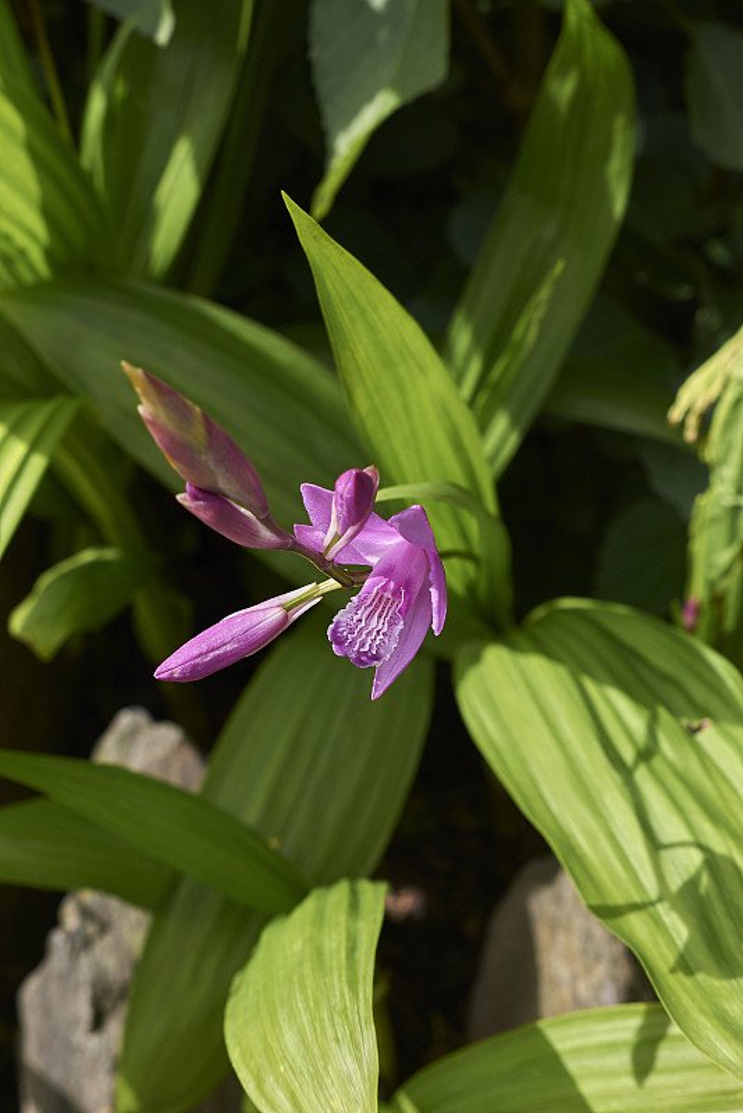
- Say the depth of the spot at pixel <394, 718>. Use a full sentence.
- As far as I can tell, the spot at pixel <394, 718> is 390 millimeters from the camera.
- Which of the two, the gray rock at <547, 956> or the sunlit leaf at <398, 391>, is further from the camera? Use a full sentence.
- Comparing the sunlit leaf at <398, 391> and the gray rock at <547, 956>, the more distant object is the gray rock.
- The purple orchid flower at <324, 543> is how far from the camera? Use a full sentence.
- As far as I can tell, the purple orchid flower at <324, 543> is 248 millimeters from the camera.
- Would you say the spot at pixel <305, 953> sits under 670 millimeters away from the camera? Return a boolean.
- true
